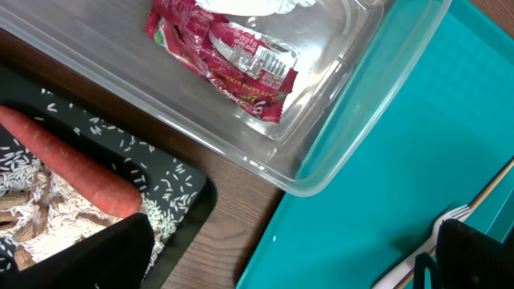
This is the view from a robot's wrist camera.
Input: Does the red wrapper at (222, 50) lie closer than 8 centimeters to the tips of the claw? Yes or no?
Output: no
